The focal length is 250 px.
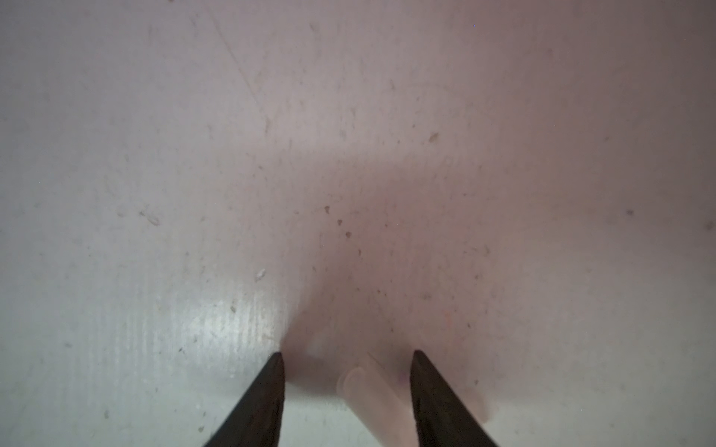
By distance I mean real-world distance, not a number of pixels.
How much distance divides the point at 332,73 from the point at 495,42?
0.054m

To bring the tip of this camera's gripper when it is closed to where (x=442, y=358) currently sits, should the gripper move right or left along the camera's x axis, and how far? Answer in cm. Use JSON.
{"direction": "right", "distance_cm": 4.0}

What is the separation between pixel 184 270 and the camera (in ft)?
0.297

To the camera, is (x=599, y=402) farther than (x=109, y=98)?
Yes

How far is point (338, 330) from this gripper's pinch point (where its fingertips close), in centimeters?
1.2

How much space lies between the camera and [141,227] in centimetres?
8.7

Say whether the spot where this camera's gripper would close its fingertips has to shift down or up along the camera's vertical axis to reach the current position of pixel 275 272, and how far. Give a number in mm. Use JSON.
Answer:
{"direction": "up", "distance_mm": 33}

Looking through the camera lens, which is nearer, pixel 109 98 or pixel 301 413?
pixel 109 98

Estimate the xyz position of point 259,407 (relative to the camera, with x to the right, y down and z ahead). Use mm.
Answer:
(-23, 47, 69)

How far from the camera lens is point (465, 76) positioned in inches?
3.25

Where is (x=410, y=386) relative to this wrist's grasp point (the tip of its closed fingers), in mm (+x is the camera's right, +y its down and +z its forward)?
(27, 8, 1)

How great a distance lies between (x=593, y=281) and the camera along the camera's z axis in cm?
9.3

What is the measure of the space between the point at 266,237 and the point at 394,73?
0.068 meters

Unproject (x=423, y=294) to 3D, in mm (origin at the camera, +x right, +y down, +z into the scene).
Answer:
(30, 25, 94)

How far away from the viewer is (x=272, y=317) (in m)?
0.095

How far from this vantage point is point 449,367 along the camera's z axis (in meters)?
0.099

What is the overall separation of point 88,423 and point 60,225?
0.076 metres

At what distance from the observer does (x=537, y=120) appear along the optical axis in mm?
85

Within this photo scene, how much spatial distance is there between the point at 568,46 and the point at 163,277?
0.513 ft

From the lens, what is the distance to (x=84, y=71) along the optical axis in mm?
80

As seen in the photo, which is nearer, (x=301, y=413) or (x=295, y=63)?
(x=295, y=63)

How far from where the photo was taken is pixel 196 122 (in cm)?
8.2

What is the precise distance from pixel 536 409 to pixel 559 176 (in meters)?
0.087

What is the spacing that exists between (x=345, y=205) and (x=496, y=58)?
2.64 inches

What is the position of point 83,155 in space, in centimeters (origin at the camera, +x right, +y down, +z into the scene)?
(-8.6, -2.1, 8.3)
